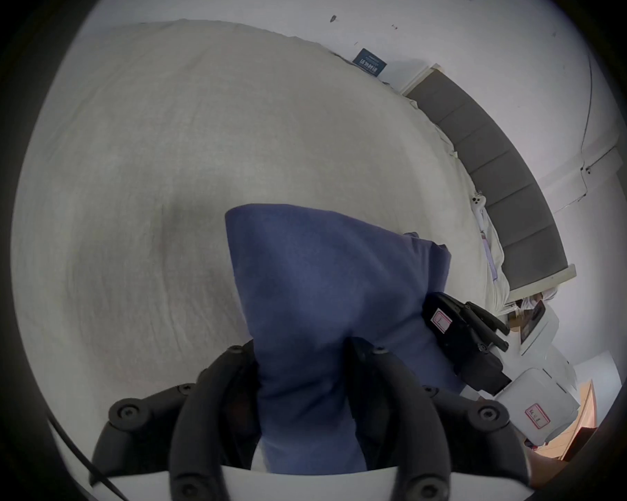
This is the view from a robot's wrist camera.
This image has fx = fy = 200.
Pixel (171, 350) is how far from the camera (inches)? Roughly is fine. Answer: roughly 3 inches
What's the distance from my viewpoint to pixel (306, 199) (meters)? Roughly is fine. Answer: roughly 0.16 meters
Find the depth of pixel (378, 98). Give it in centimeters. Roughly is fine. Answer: roughly 42 centimeters
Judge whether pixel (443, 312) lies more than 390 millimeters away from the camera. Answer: no
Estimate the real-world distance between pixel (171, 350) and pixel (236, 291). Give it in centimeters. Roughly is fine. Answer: roughly 5 centimeters
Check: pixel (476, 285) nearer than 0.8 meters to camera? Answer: yes
